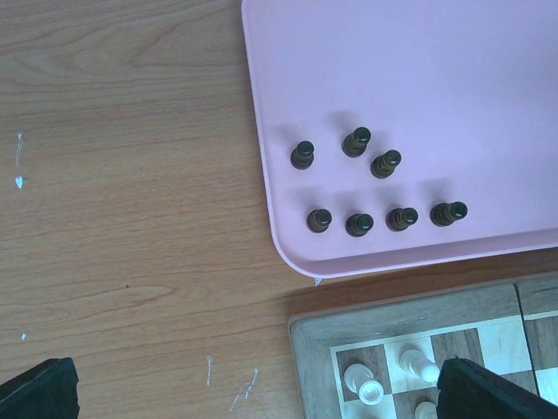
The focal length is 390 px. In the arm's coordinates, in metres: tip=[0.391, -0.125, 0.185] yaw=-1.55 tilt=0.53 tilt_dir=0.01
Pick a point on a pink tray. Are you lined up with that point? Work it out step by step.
Pink tray: pixel (462, 85)
Where the gripper would land: (256, 316)
Error right in the image ≈ 0.145 m
Error up in the image ≈ 0.162 m
Image right, in the arm's axes = (cos(yaw), sin(yaw)) = (cos(-1.55), sin(-1.55)) = (0.021, -1.000)
Image up, in the arm's axes = (-sin(yaw), cos(yaw)) = (1.000, 0.021)
Move = error right * image right + error up * image up = 0.145 * (0.021, -1.000) + 0.162 * (1.000, 0.021) = (0.165, -0.142) m
New position = tip + move = (0.391, -0.125) + (0.165, -0.142) = (0.556, -0.267) m
Distance to move = sqrt(0.165^2 + (-0.142)^2) = 0.218 m
Lined up (within 0.02 m)? 0.218 >= 0.02, so no
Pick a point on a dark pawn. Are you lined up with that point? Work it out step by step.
Dark pawn: pixel (355, 144)
Where the gripper would land: (256, 316)
Error right in the image ≈ 0.064 m
Error up in the image ≈ 0.113 m
Image right, in the arm's axes = (cos(yaw), sin(yaw)) = (cos(-1.55), sin(-1.55)) = (0.021, -1.000)
Image up, in the arm's axes = (-sin(yaw), cos(yaw)) = (1.000, 0.021)
Move = error right * image right + error up * image up = 0.064 * (0.021, -1.000) + 0.113 * (1.000, 0.021) = (0.114, -0.062) m
New position = tip + move = (0.391, -0.125) + (0.114, -0.062) = (0.505, -0.187) m
Distance to move = sqrt(0.114^2 + (-0.062)^2) = 0.130 m
Lined up (within 0.02 m)? 0.130 >= 0.02, so no
